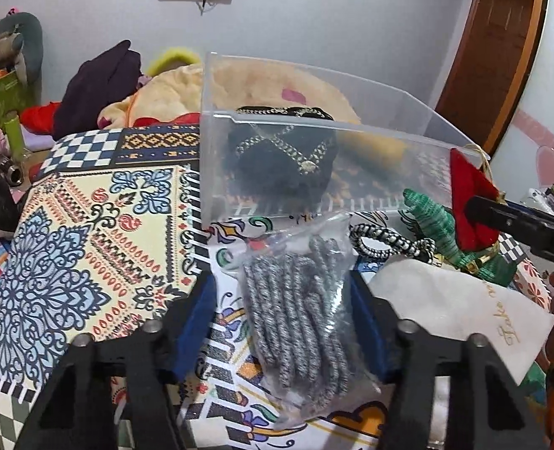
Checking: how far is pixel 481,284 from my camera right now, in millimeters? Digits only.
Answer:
91
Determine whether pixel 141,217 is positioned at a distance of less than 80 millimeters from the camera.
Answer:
no
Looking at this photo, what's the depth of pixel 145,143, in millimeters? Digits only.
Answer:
214
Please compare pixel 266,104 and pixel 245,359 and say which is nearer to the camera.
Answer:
pixel 245,359
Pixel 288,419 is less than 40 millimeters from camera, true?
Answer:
no
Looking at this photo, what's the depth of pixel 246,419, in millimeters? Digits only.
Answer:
89
